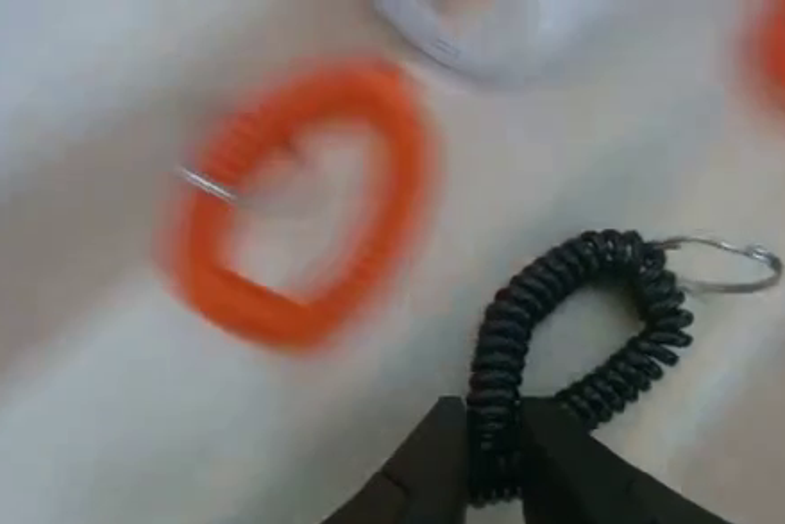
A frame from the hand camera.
Looking through the camera, the black coil @ (610, 256) is about 10 cm away.
To grasp the orange keychain @ (356, 92), the gripper must open about 4 cm.
The span of the orange keychain @ (356, 92) along its longest direction is 5 cm.
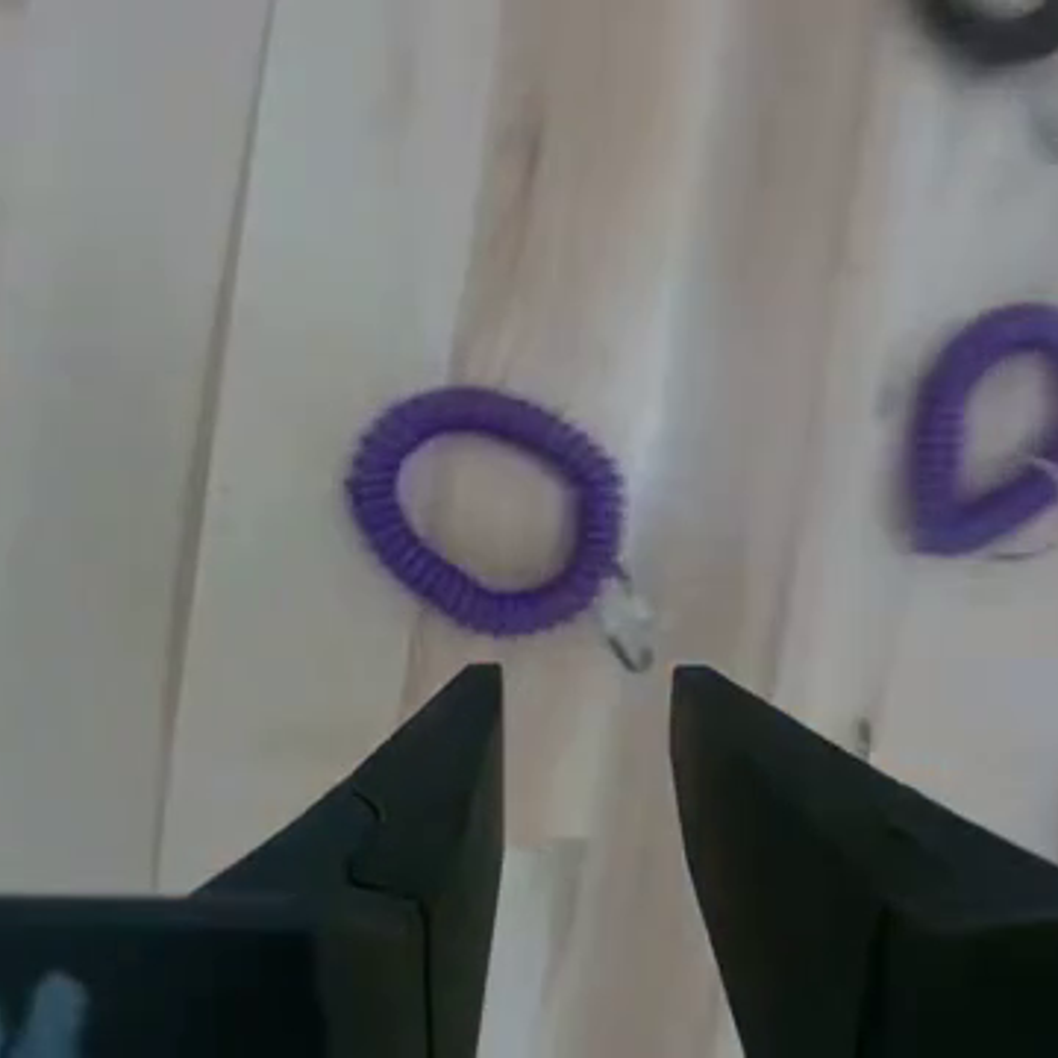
Looking through the camera, the purple coil @ (465, 409) is about 19 cm away.
To grasp the purple coil @ (465, 409), the gripper must open about 6 cm.
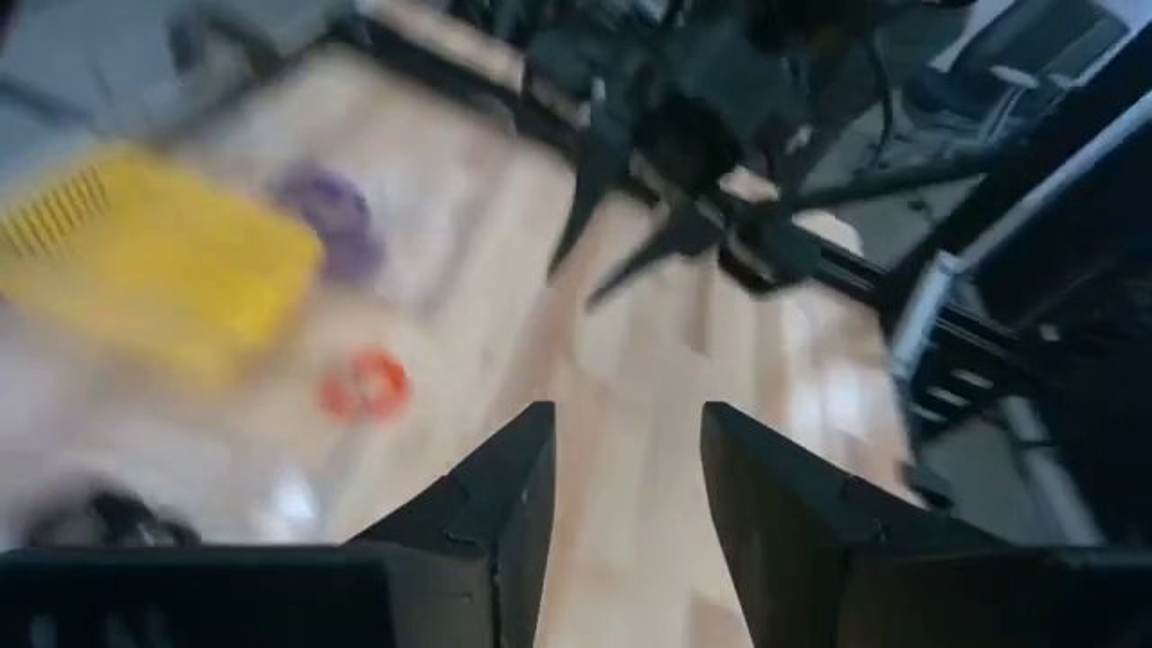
Looking through the camera, the red-orange keychain @ (366, 389) is about 40 cm away.
To grasp the red-orange keychain @ (366, 389), the gripper must open about 6 cm.
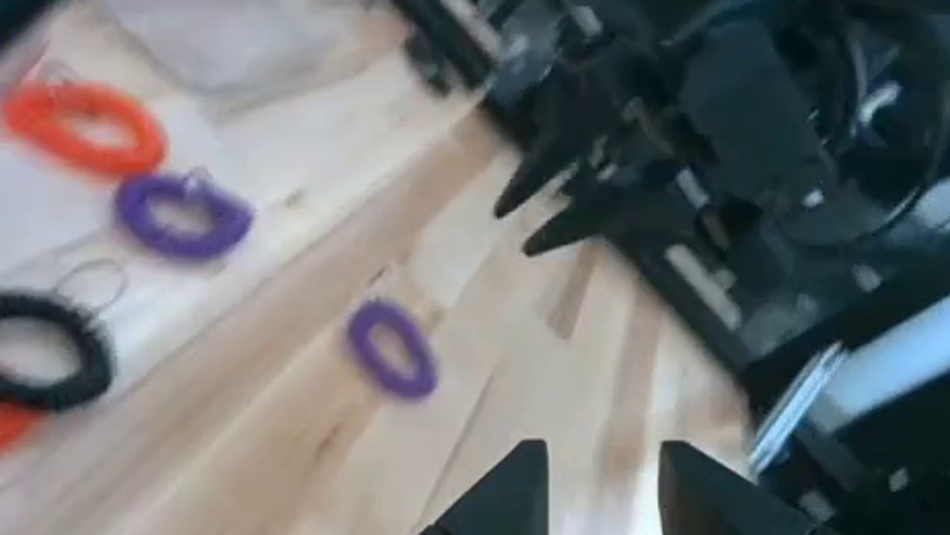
Looking through the camera, the purple keychain @ (147, 188) is about 28 cm away.
To grasp the purple keychain @ (147, 188), the gripper must open about 6 cm.
